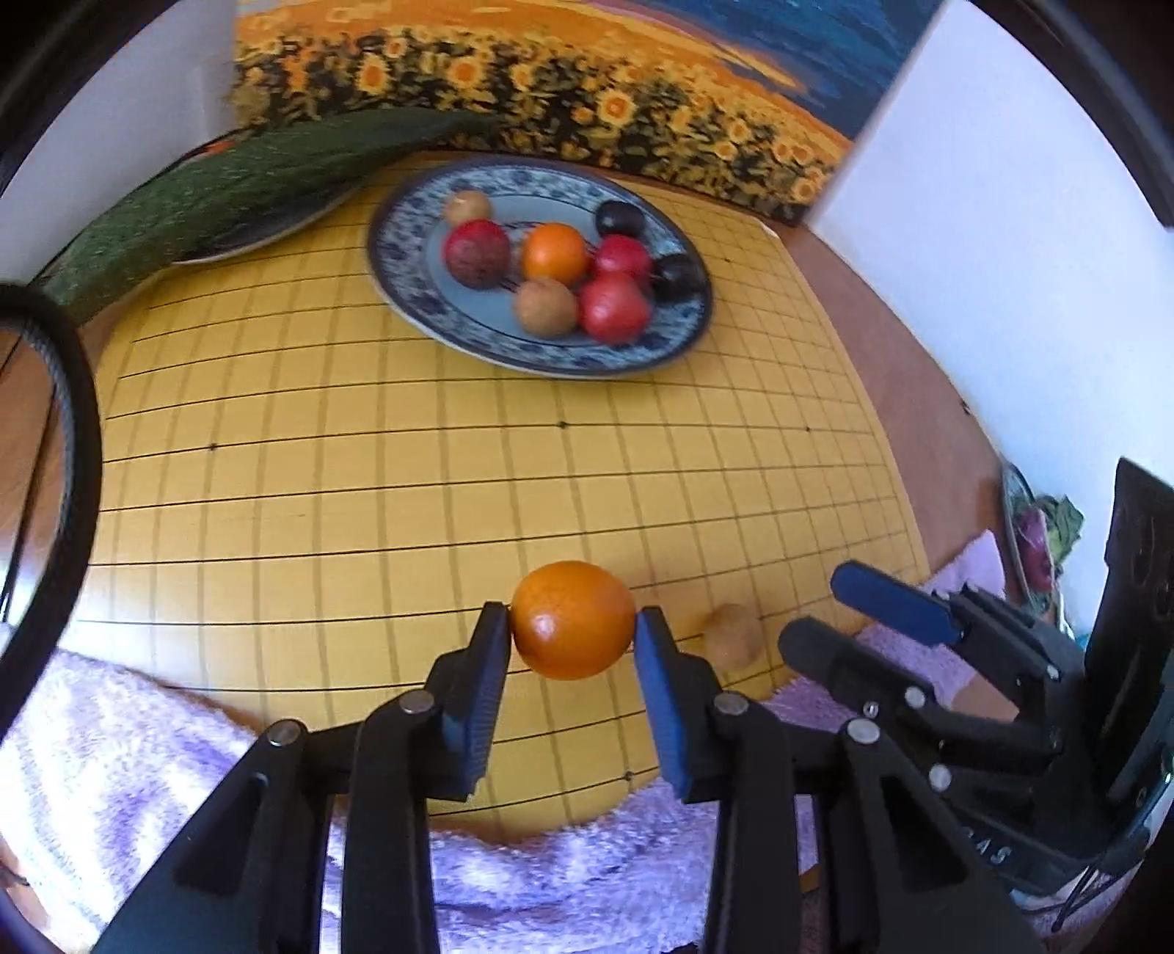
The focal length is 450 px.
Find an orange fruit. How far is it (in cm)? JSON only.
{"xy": [572, 617], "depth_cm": 11.0}
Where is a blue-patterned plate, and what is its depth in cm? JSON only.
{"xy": [527, 190], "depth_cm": 22.3}
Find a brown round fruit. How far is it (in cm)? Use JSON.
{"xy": [544, 306], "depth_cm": 16.6}
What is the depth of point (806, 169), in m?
0.278
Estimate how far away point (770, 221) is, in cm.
33.1
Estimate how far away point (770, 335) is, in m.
0.244
